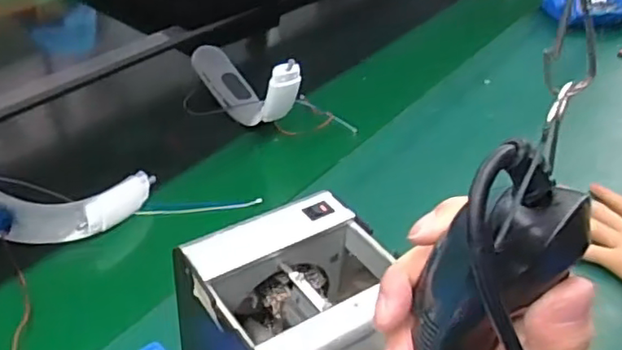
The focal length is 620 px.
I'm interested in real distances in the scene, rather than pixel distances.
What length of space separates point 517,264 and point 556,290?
0.01m

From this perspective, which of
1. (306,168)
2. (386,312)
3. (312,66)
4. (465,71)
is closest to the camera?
(386,312)

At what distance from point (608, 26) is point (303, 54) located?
1.12 m

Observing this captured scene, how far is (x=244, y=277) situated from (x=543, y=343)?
0.23m

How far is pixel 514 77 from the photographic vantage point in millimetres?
1033

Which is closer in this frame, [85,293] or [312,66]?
[85,293]

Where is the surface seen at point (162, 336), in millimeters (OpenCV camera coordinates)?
(-127, 138, 531)

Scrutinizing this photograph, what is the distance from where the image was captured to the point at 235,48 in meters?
2.01

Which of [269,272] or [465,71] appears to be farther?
[465,71]

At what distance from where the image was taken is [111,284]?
668 mm

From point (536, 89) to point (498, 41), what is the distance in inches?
5.87

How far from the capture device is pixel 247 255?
1.346 feet

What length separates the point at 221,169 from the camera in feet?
2.64

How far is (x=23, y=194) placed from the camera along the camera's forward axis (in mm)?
659

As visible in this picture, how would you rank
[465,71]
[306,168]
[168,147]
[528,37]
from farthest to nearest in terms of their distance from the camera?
[168,147] → [528,37] → [465,71] → [306,168]

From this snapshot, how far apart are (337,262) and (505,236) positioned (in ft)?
0.88

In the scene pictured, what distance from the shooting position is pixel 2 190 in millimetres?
647

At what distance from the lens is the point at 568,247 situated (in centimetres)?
20.3

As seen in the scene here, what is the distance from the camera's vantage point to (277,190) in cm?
81.8

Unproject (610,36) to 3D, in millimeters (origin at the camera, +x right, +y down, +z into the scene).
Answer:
(611, -284, 1268)

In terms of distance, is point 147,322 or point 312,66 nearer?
point 147,322

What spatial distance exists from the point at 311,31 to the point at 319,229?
5.749 feet

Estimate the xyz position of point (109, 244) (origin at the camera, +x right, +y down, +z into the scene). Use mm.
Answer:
(-219, 75, 673)
